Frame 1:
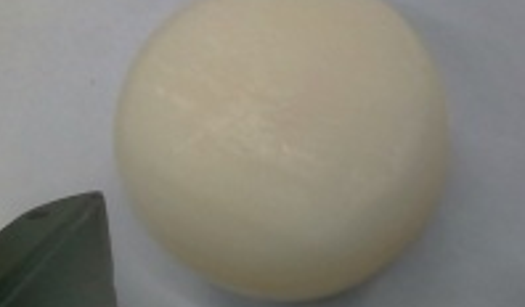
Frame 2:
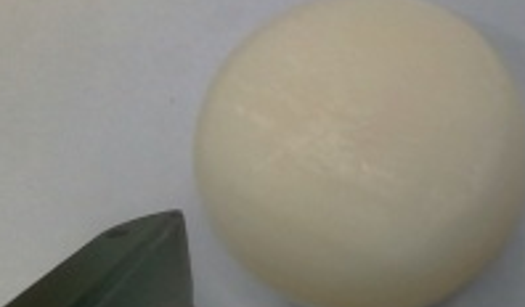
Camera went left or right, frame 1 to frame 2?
left
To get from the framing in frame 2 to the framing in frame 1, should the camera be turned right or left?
right
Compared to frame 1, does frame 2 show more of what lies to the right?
no
